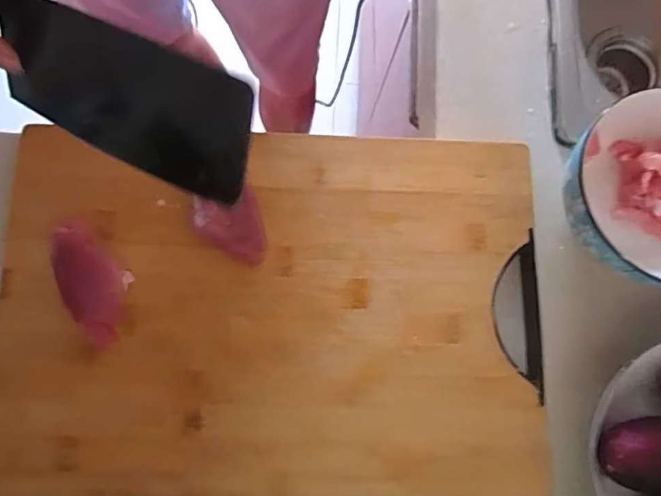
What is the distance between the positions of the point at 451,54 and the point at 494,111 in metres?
0.061

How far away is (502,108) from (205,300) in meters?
0.278

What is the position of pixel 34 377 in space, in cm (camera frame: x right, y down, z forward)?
(-20.1, 8.8, 32.7)

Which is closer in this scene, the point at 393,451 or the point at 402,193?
the point at 393,451

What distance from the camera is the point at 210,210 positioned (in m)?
0.341

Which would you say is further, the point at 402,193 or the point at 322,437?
the point at 402,193

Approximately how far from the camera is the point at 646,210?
0.379 metres

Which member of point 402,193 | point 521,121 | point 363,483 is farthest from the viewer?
point 521,121

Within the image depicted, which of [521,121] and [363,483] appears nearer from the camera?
[363,483]

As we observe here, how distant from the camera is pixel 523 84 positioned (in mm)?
423

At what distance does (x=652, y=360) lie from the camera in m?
0.351

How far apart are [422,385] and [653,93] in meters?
0.254

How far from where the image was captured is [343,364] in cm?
34.9

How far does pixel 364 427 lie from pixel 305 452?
0.043 meters

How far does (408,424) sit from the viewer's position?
33.9 cm

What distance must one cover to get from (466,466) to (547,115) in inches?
11.02

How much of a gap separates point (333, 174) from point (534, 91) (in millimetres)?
188

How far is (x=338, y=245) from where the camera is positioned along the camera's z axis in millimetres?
365

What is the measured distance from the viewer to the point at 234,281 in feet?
1.159

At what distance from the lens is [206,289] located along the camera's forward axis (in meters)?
0.351

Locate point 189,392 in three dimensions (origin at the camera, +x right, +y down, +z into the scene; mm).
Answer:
(-97, 99, 335)

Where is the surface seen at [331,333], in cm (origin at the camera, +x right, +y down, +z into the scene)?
(-0.1, 6.1, 35.3)

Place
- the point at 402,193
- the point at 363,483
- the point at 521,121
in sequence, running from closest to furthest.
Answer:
the point at 363,483 → the point at 402,193 → the point at 521,121
